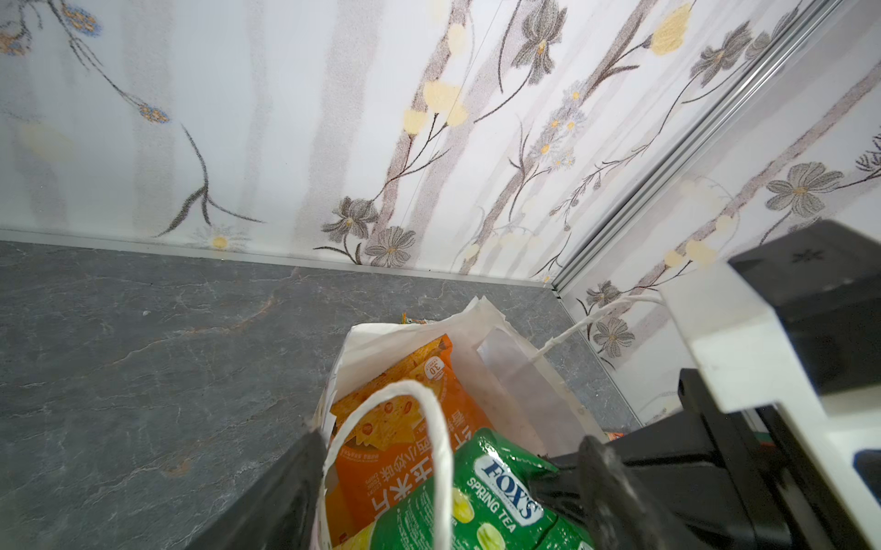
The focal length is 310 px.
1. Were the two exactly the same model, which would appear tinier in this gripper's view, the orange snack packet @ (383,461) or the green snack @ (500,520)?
the orange snack packet
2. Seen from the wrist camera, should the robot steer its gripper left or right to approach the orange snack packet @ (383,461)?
left
